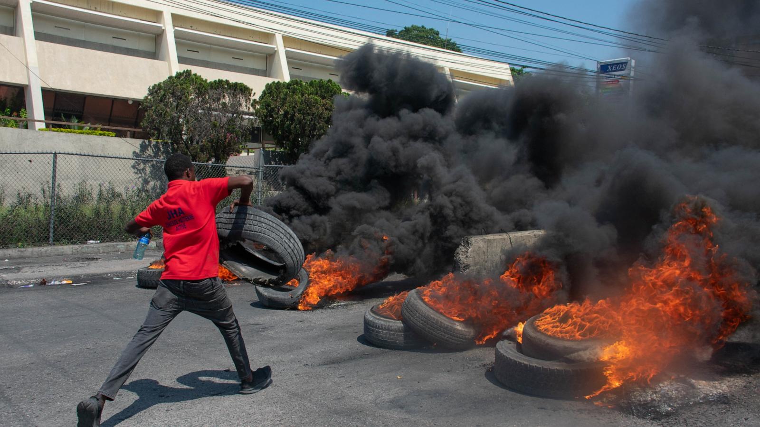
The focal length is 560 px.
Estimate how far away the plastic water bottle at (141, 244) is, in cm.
446.9
